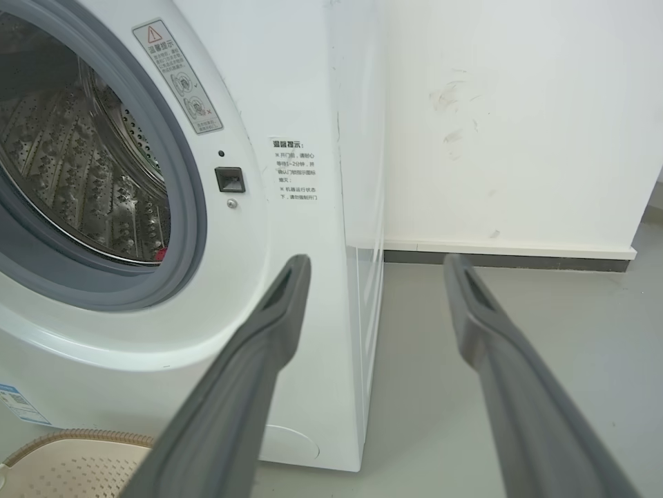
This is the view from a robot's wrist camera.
Prompt: Which one is less deep in the scene, the spot at x=470, y=356 or the spot at x=144, y=166?
Response: Pretty sure it's the spot at x=470, y=356.

Prompt: How far away does the spot at x=533, y=102 sit from the point where this was shot?
Response: About 70.1 centimetres from the camera.

Prompt: Could you tell me how far apart the spot at x=137, y=105 and the spot at x=379, y=369 really are?
Response: Roughly 60.3 centimetres.

Prompt: Compare the spot at x=137, y=105 with the spot at x=379, y=369: which one is closer to the camera?
Response: It looks like the spot at x=137, y=105 is nearer.

